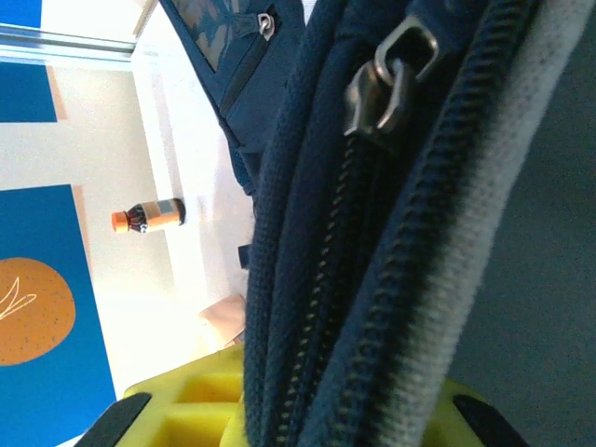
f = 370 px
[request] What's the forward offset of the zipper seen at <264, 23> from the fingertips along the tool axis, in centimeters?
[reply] 16.8 centimeters or so.
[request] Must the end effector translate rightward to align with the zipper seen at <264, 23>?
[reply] No.
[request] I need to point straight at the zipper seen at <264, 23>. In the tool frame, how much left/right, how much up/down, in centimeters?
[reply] Go 2.2 centimeters left and 8.2 centimeters up.
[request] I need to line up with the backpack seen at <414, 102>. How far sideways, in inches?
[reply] 0.7 inches right, approximately.
